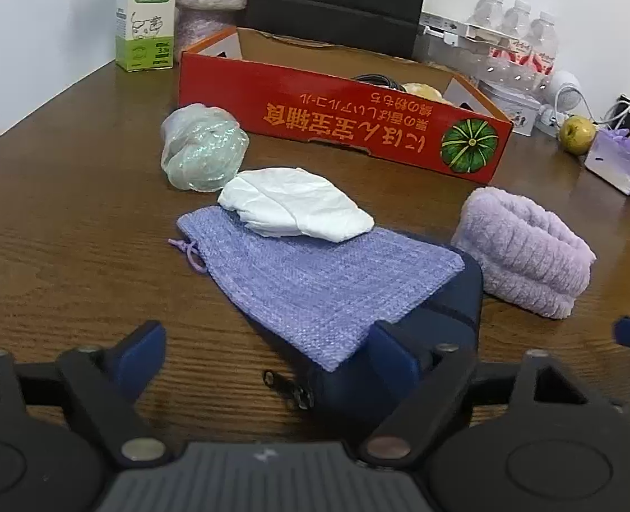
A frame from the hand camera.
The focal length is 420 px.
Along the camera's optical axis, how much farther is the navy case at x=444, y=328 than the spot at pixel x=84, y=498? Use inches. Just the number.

5.4

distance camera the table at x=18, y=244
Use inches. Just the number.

8.0

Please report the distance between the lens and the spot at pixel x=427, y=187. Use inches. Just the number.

14.6

